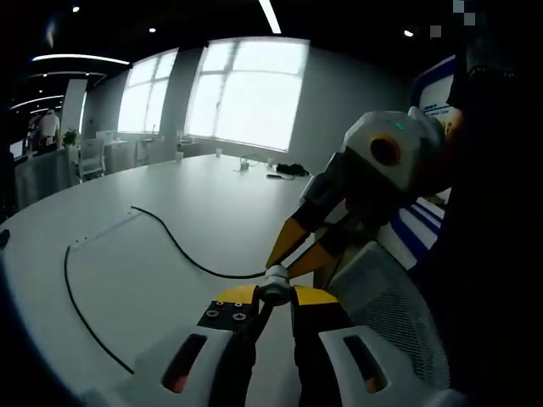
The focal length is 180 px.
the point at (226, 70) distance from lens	2.31 m
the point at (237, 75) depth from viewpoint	2.30 m
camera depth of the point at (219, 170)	1.30 m
